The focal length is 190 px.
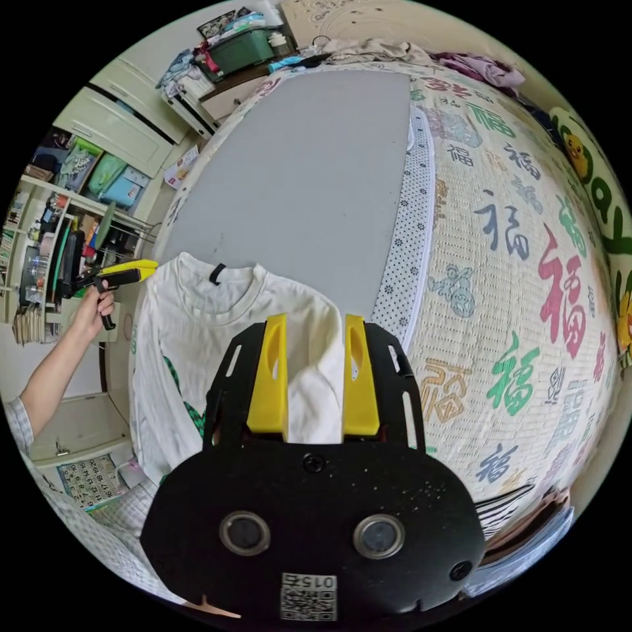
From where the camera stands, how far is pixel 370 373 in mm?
79

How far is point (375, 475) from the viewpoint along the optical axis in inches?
1.62

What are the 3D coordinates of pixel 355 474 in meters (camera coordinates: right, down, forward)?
(0.010, 0.043, 0.042)

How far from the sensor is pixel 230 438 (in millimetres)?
55

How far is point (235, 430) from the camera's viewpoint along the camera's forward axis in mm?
58

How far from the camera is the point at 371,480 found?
40 millimetres

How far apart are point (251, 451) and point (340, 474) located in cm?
2.7

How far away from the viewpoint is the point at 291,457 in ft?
0.150

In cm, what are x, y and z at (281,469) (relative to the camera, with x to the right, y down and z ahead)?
(-1.1, 4.2, 4.3)

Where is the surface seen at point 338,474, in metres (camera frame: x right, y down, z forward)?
(0.005, 0.043, 0.042)

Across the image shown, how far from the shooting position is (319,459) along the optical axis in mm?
47

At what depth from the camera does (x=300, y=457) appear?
0.046 m

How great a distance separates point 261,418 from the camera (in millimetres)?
63

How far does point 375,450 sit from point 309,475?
0.069 ft
